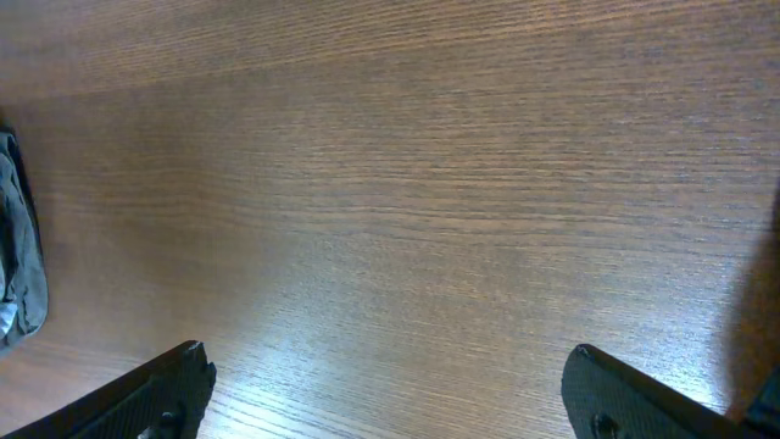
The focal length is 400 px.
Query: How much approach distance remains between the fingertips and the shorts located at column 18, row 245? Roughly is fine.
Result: Estimated 25 cm.
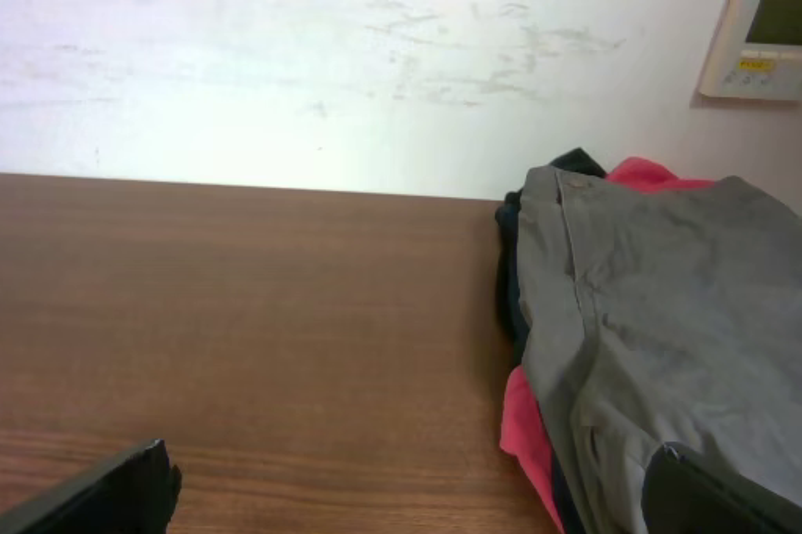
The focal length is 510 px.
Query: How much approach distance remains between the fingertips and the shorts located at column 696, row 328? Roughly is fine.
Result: Estimated 19 cm.
